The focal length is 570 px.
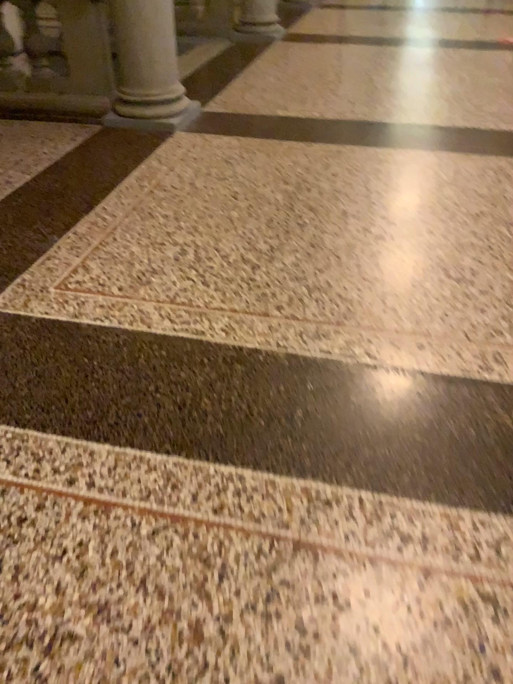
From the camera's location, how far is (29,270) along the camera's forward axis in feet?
8.09

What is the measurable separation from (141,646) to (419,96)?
4.81 metres

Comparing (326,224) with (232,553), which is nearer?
(232,553)

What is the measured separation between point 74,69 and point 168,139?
0.89 meters

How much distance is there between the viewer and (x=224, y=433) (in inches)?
66.6

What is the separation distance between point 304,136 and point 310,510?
3.11 meters

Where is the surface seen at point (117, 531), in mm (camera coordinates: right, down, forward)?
(-343, 491, 1419)

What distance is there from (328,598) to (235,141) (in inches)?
127

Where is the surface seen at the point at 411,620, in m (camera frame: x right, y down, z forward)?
(0.34, 0.62, 1.24)

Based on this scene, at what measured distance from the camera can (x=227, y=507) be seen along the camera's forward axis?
58.2 inches

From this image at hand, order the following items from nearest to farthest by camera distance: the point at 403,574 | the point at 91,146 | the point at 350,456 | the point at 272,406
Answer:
the point at 403,574
the point at 350,456
the point at 272,406
the point at 91,146

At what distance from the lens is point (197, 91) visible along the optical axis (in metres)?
4.84

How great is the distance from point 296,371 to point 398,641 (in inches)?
35.4

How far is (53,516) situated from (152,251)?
142cm

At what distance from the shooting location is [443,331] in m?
2.11

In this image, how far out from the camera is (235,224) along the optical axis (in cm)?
282

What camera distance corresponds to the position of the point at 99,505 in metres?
1.48

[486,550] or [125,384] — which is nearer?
[486,550]

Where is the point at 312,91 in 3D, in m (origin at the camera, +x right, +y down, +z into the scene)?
(0.50, -2.12, 4.96)

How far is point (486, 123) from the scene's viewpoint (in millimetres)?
4227

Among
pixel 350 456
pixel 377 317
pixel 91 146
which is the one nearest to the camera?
pixel 350 456

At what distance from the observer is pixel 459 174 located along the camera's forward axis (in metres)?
3.40

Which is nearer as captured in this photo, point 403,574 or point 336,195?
point 403,574
